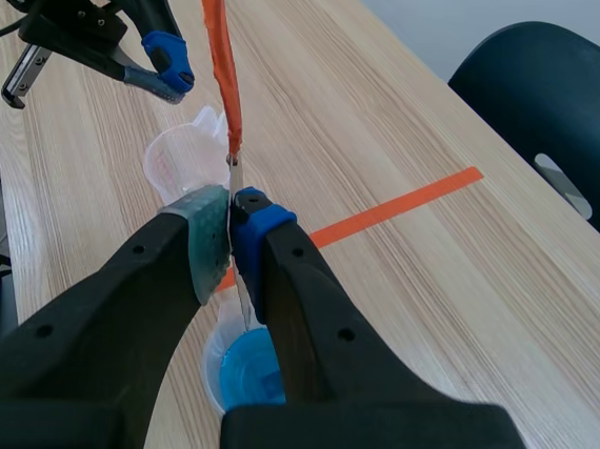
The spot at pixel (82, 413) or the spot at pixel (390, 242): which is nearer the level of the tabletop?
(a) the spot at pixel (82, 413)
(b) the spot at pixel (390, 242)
b
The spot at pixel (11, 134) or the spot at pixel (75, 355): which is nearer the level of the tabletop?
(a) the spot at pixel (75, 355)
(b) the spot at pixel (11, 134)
b
